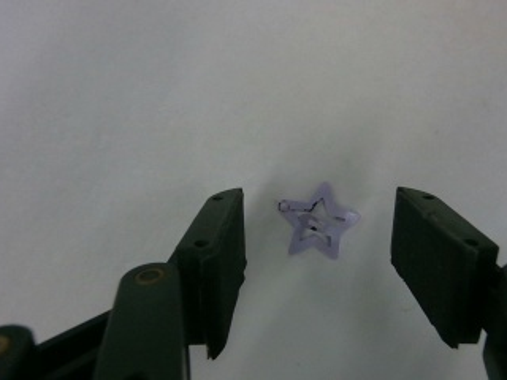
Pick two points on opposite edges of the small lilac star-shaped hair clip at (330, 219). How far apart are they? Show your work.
Physical size ~ 2.5 cm
Edges: (292, 236), (352, 211)
Apparent size = sqrt((352 - 292)**2 + (236 - 211)**2) = 65 px
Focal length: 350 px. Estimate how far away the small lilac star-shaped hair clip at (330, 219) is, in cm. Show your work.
Distance = focal length * physical size / apparent size = 350 * 2.5 / 65 = 13.5 cm
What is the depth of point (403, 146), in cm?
13.2
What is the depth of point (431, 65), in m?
0.130
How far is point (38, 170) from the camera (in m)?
0.126
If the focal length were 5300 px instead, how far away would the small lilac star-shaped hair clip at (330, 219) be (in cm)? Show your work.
Distance = focal length * physical size / apparent size = 5300 * 2.5 / 65 = 203.8 cm
